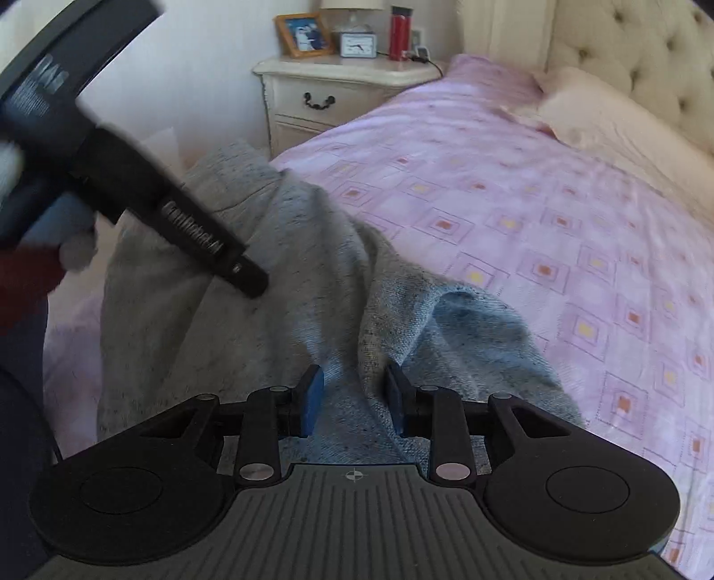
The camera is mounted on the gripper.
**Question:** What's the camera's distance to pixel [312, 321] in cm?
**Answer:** Approx. 15.9 centimetres.

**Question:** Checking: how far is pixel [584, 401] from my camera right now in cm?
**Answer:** Approx. 17.1 centimetres.

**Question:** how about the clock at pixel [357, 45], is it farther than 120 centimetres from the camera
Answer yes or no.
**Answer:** No.

